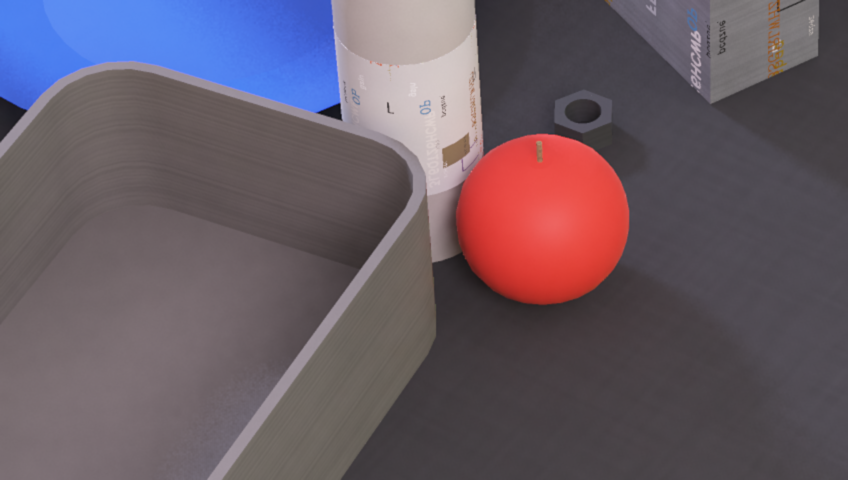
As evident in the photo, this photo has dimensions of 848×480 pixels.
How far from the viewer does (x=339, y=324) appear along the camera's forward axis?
59.74 inches

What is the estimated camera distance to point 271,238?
5.467 ft

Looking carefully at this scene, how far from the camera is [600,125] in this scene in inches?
66.73

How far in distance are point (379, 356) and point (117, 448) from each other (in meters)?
0.117

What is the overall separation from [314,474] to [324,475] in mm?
11

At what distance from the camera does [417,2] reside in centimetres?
155.9

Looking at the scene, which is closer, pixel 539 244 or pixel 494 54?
pixel 539 244

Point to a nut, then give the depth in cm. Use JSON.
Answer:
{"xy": [587, 112], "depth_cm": 171.4}

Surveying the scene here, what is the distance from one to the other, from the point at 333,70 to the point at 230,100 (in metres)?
0.125

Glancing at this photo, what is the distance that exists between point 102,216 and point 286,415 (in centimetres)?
22.5

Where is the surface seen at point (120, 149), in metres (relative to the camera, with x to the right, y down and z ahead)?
(-0.133, -0.040, 1.665)

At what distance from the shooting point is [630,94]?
1.730m

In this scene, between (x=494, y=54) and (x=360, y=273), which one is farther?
(x=494, y=54)

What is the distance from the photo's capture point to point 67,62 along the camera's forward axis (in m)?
1.757

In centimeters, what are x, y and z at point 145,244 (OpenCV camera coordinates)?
(-12.3, 0.2, 167.0)

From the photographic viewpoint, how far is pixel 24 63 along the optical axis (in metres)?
1.749

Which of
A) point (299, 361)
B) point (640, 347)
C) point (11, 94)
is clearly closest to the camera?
point (299, 361)

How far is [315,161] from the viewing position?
161.8cm
